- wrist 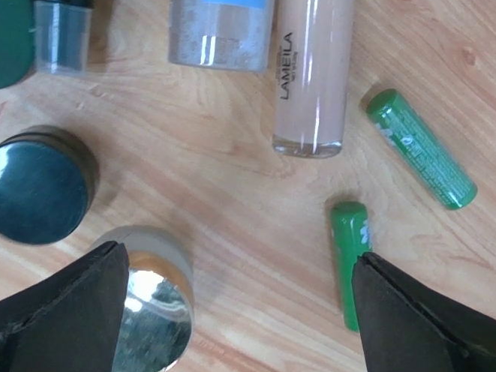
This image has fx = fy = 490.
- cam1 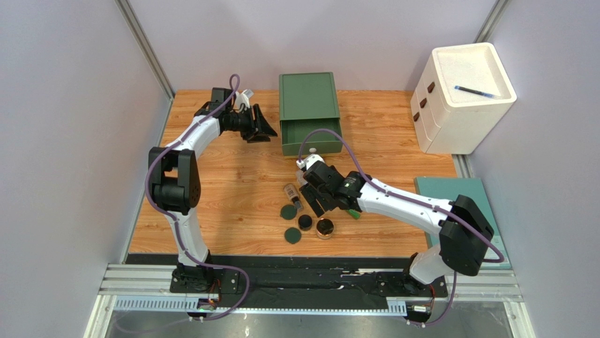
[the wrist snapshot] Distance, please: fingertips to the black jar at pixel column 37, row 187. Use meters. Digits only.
0.095
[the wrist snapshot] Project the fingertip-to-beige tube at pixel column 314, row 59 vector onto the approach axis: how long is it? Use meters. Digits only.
0.086
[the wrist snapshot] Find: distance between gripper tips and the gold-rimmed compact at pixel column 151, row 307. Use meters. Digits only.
0.069
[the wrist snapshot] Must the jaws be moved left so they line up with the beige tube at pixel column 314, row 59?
No.
